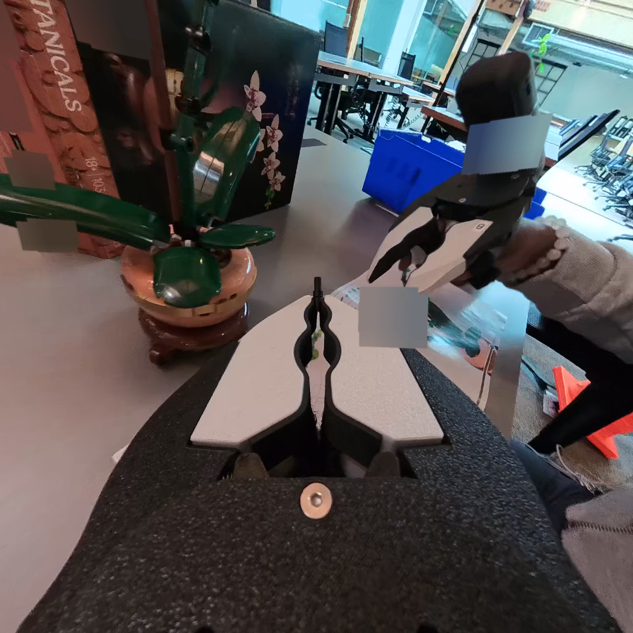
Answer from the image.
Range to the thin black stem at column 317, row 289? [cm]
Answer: roughly 13.2 cm
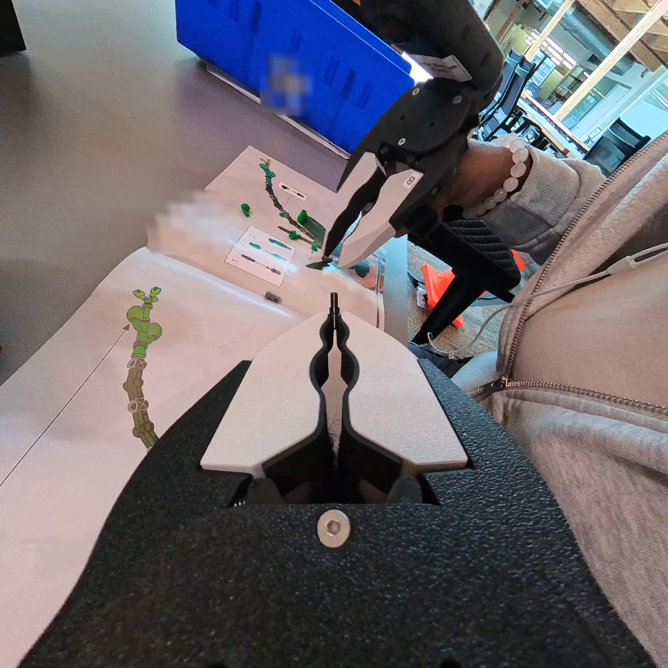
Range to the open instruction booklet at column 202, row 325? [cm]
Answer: roughly 17.0 cm
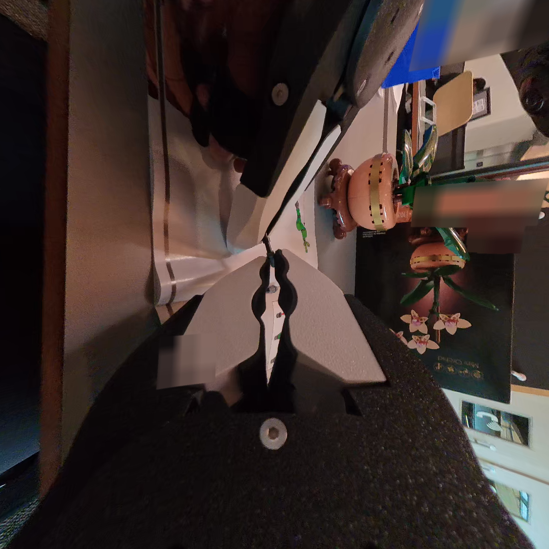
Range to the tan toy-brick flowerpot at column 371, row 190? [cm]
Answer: roughly 23.1 cm
